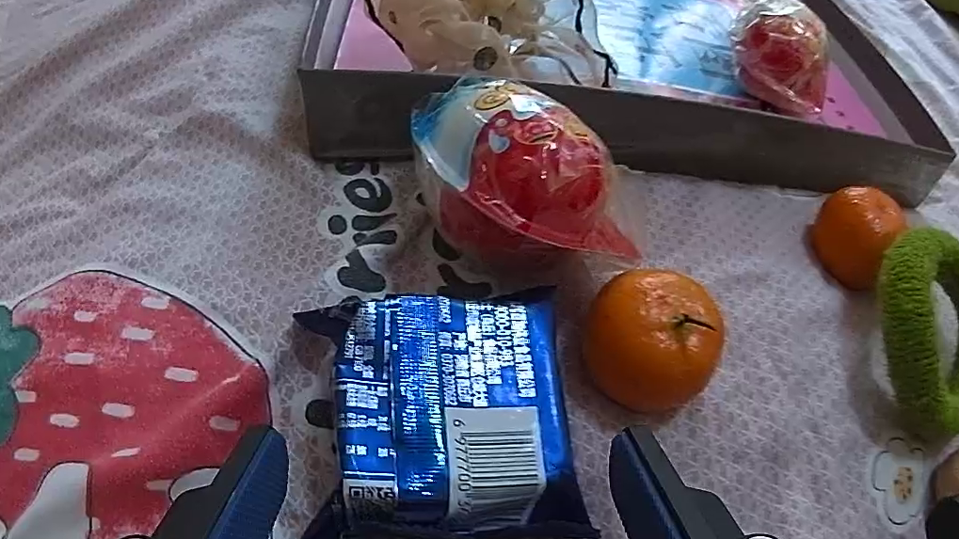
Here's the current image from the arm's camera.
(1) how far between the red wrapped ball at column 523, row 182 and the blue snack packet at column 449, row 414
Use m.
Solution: around 0.057 meters
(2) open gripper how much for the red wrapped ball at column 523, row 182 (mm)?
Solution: around 53 millimeters
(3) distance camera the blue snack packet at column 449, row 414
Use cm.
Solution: around 12.3 centimeters
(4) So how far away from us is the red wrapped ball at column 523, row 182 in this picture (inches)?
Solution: around 5.4 inches
